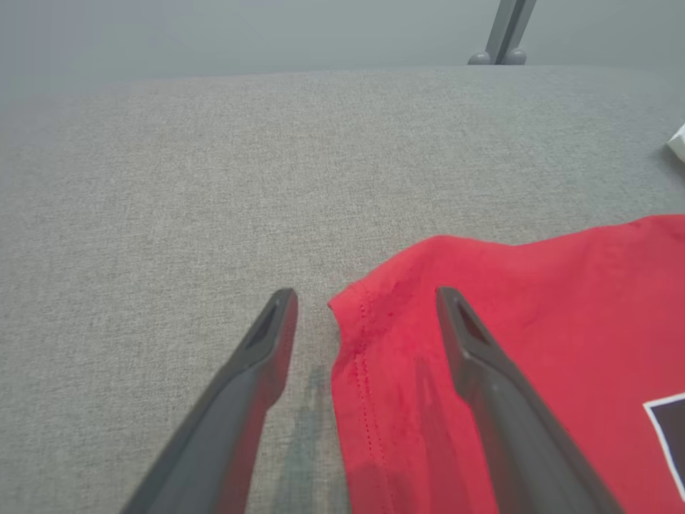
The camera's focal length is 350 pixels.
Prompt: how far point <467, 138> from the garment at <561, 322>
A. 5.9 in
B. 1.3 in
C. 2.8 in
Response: A. 5.9 in

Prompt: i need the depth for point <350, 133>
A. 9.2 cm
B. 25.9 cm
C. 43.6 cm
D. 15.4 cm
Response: B. 25.9 cm

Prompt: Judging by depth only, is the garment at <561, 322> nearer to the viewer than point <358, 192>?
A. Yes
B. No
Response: A. Yes

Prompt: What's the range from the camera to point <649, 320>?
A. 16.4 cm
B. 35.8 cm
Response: A. 16.4 cm

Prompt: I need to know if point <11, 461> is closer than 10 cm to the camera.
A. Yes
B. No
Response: B. No

